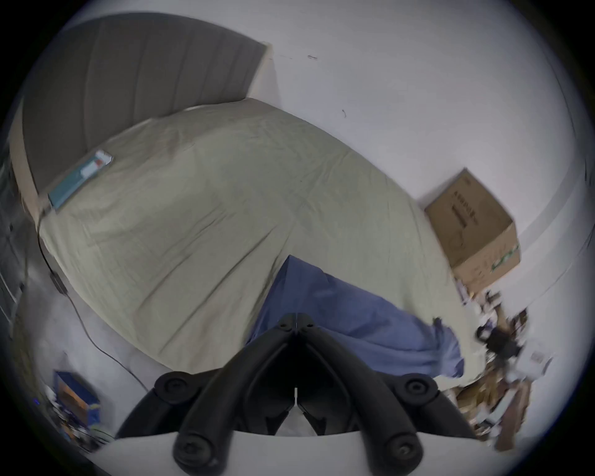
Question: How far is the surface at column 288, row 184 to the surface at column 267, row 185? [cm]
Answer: 5.6 cm

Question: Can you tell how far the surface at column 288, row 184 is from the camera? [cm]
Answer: 39.0 cm

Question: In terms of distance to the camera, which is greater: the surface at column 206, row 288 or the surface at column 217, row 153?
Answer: the surface at column 217, row 153

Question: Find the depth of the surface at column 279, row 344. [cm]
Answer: 7.3 cm

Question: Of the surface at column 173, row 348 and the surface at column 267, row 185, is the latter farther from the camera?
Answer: yes

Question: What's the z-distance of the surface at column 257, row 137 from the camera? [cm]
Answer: 47.9 cm

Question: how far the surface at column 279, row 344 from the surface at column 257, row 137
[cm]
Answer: 55.8 cm

